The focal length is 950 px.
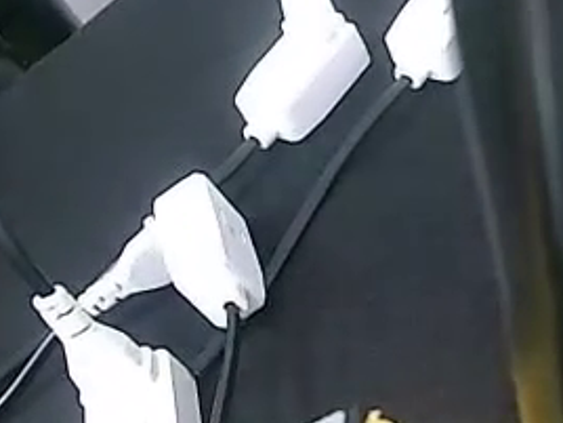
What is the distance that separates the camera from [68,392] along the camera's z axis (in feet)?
1.001

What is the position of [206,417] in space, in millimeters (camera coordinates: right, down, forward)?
(-21, 59, 276)

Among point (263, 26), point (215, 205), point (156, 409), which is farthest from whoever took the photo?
point (263, 26)

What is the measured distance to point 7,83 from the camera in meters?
0.429

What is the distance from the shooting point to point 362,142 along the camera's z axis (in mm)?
314

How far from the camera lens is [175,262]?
0.292m

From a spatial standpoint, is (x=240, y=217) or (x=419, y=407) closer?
(x=419, y=407)

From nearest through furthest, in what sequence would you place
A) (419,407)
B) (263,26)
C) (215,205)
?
(419,407) < (215,205) < (263,26)

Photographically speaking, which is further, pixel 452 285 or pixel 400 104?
pixel 400 104

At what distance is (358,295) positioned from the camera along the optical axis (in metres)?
0.278

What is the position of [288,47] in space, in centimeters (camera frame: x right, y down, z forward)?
(0.3, -5.7, 34.3)

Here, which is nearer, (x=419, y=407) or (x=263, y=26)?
(x=419, y=407)

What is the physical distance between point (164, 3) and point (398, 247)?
0.583 feet

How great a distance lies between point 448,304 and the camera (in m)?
0.263

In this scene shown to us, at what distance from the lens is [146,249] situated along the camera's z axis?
296 mm

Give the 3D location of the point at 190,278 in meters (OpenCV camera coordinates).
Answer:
(-0.027, 0.020, 0.288)

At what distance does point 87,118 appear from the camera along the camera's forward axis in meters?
0.384

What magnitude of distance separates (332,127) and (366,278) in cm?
6.5

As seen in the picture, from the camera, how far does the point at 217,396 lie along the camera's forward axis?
0.904 feet

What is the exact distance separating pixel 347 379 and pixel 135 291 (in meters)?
0.088

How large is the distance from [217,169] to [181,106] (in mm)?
41

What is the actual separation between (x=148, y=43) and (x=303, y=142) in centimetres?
10.2
